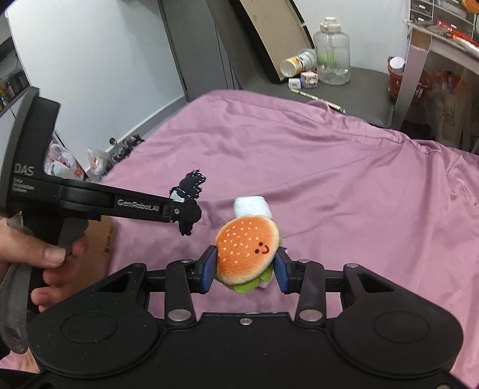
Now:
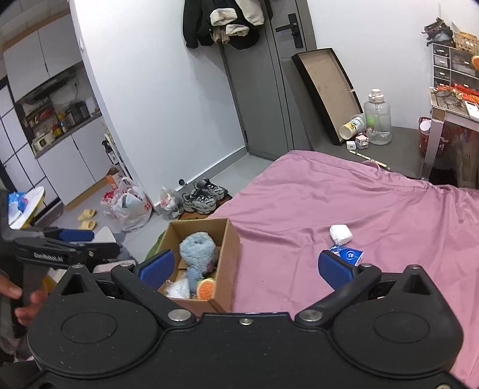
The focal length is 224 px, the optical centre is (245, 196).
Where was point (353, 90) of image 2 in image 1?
[304, 24]
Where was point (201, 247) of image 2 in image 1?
hidden
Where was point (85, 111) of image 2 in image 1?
[24, 80]
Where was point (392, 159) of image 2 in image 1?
[350, 102]
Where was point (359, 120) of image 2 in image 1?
[308, 55]
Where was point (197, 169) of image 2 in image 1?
[130, 125]
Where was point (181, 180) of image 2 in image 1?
[112, 139]
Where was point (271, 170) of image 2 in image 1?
[178, 117]
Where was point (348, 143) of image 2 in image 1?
[290, 81]
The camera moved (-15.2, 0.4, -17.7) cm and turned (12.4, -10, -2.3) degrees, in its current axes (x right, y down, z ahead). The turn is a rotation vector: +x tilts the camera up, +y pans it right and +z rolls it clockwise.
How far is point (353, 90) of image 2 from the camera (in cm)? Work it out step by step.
Match in image 1: (304, 24)
Lens distortion: too large to triangulate
Depth ≈ 95.2 cm
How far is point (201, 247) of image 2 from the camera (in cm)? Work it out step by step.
Match in image 1: hidden, so can't triangulate
Depth ≈ 46.6 cm
